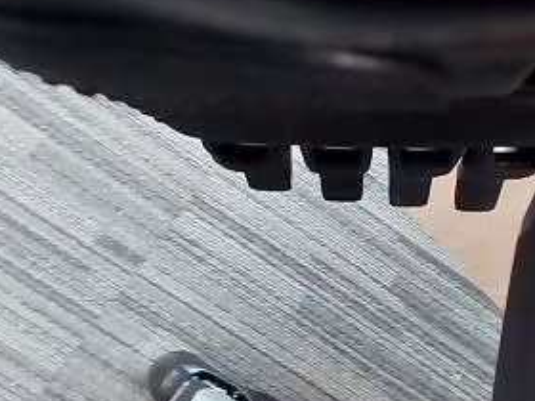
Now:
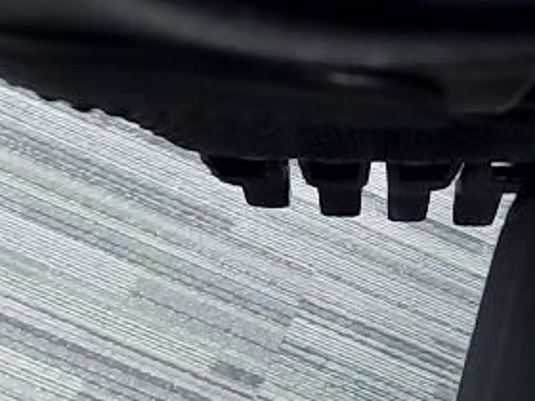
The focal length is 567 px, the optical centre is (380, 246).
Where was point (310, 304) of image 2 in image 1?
[202, 201]
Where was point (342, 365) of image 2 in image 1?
[221, 262]
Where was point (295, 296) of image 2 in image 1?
[188, 191]
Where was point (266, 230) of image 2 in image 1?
hidden
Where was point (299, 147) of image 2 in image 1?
on the gripper
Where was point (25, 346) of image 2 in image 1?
out of view
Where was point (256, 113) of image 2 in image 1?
on the gripper
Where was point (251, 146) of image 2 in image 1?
on the gripper
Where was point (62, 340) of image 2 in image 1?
out of view
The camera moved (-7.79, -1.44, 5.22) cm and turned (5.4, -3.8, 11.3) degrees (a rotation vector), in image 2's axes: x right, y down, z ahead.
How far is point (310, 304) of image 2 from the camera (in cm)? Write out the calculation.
In image 1: (202, 201)
Lens distortion: small
Corrected for the turn = (202, 201) rotated by (-5.4, 3.8, -11.3) degrees = (242, 286)
Shift in x = 242 - 310 = -68 px
Pixels from centre = 242 - 380 = -138 px
Depth = (focal length * move right - pixels from centre * move ahead) / shift = (567 * (-7.79) - (-138) * 5.22) / (-68) = (-4416.93 - (-720.36)) / (-68) = -3696.57 / (-68) = 54.4 cm
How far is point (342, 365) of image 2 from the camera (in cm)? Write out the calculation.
In image 1: (221, 262)
Lens distortion: small
Corrected for the turn = (221, 262) rotated by (-5.4, 3.8, -11.3) degrees = (271, 342)
Shift in x = 271 - 342 = -71 px
Pixels from centre = 271 - 380 = -109 px
Depth = (focal length * move right - pixels from centre * move ahead) / shift = (567 * (-7.79) - (-109) * 5.22) / (-71) = (-4416.93 - (-568.98)) / (-71) = -3847.95 / (-71) = 54.2 cm
